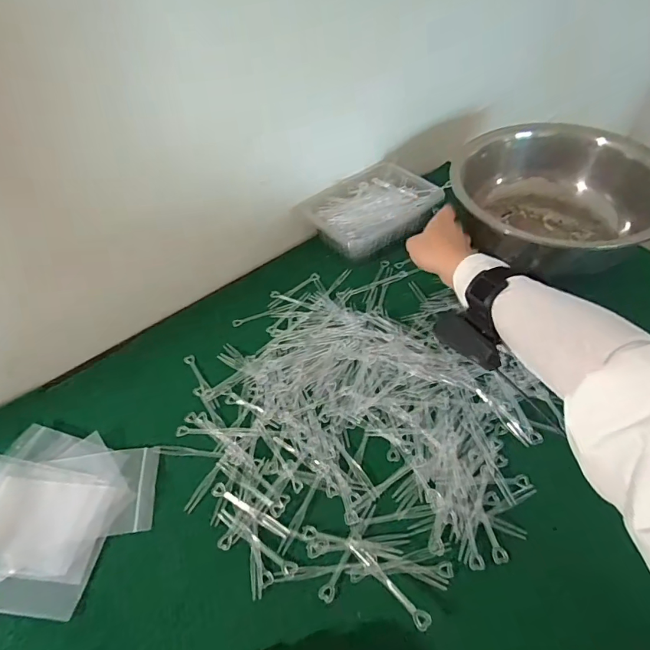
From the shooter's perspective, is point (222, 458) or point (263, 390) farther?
point (263, 390)

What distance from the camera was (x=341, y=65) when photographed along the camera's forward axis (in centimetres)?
92.7

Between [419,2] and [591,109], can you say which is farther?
[591,109]

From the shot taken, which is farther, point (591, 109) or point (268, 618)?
point (591, 109)

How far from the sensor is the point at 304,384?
497mm

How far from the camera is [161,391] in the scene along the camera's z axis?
0.51 meters

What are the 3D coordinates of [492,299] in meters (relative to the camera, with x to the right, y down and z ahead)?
(0.157, -0.024, 0.424)

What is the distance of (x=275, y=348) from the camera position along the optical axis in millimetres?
533

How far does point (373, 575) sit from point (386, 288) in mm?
340

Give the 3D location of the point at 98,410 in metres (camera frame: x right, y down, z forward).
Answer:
(-0.248, 0.093, 0.494)

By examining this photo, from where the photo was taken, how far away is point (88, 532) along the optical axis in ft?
1.33

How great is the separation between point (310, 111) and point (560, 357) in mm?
801

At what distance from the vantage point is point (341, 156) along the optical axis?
1013 mm

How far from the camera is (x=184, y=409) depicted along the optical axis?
491mm

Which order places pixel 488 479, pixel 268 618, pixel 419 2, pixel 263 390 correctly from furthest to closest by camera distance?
pixel 419 2
pixel 263 390
pixel 488 479
pixel 268 618

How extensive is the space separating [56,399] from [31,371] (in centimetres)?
4.6

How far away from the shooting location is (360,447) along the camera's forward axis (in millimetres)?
447

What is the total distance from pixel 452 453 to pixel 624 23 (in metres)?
1.32

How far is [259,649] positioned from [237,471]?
0.476 ft

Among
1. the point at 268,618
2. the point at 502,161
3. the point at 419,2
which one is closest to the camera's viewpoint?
the point at 268,618

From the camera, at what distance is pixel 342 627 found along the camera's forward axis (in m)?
0.36

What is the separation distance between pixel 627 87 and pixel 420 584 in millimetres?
1427

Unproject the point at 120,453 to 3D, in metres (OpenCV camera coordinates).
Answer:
(-0.206, 0.129, 0.453)
